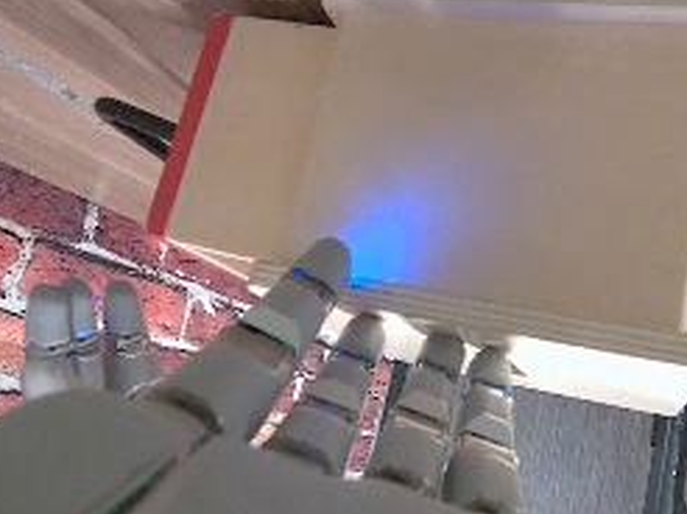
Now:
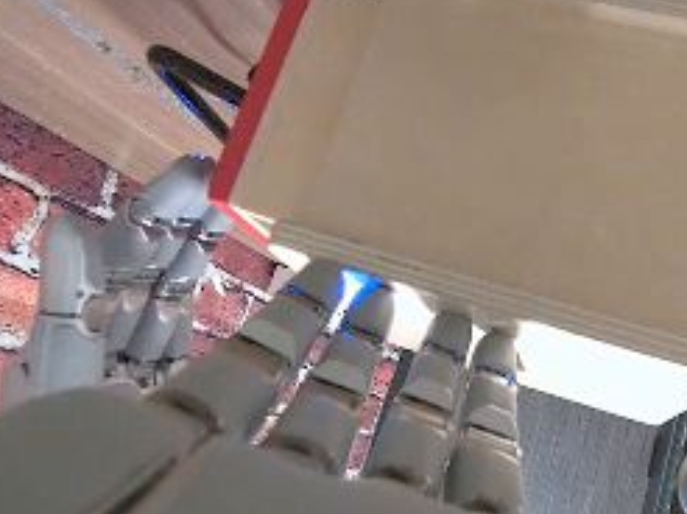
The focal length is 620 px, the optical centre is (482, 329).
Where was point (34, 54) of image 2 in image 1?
[4, 106]
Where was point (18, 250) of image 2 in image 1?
[7, 293]
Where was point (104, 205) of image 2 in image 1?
[88, 239]
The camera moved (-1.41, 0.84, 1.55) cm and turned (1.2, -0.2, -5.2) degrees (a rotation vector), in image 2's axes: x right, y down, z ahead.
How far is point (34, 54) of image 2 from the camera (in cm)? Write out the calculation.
In image 1: (4, 106)
Lens distortion: small, but non-square pixels can throw off triangulation
Depth ≈ 42.7 cm
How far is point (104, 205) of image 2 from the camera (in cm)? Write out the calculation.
In image 1: (88, 239)
Lens distortion: small, but non-square pixels can throw off triangulation
Depth ≈ 66.3 cm
